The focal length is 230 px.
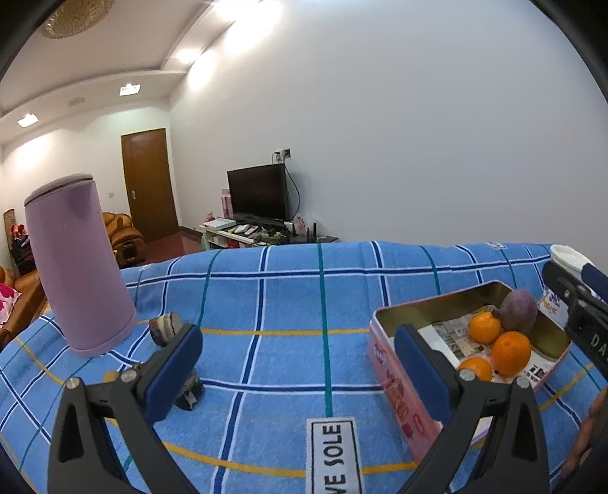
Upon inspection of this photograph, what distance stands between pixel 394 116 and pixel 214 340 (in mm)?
1350

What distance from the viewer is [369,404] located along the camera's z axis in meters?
0.160

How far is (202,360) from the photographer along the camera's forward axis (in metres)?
0.215

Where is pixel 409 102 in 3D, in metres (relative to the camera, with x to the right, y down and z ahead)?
(0.608, -0.851, 0.937)

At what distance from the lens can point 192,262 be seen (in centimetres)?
33.2

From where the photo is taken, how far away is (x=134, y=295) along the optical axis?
327mm

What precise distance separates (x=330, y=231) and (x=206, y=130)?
2.151 metres

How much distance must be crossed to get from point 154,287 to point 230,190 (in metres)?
1.968

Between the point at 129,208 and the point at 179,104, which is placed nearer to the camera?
the point at 179,104

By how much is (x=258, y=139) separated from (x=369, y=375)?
2087 mm

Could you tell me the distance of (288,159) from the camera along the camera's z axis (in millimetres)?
1693

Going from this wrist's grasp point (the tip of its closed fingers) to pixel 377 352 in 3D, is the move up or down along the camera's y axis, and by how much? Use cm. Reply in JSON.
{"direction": "down", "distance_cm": 4.8}

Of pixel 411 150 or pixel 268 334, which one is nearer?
pixel 268 334

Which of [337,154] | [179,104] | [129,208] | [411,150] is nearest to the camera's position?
[411,150]

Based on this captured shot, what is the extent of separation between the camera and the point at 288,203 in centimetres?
182.3

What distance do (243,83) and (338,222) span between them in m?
1.673

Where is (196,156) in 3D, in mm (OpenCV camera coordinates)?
(-1416, -1455, 2812)

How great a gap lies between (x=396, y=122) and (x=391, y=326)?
1.253m

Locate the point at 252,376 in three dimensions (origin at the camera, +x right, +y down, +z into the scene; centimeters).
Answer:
(-4.3, 11.1, 20.0)

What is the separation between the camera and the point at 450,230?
3.419 ft

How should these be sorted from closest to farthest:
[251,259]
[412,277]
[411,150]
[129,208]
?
[412,277]
[251,259]
[411,150]
[129,208]

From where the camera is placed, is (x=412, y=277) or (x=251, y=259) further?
(x=251, y=259)

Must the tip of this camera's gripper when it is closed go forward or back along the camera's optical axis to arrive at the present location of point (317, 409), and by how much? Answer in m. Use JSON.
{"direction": "forward", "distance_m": 0.030}

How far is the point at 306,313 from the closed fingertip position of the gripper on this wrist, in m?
0.146

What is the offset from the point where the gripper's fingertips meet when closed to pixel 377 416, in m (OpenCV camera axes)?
(0.064, 0.090, 0.017)

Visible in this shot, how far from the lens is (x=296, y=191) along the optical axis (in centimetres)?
174.8

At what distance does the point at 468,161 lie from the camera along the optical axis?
0.847 metres
